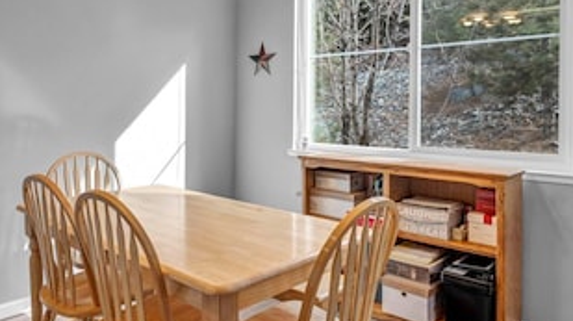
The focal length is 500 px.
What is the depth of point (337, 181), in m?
3.225
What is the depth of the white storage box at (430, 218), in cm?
272.9
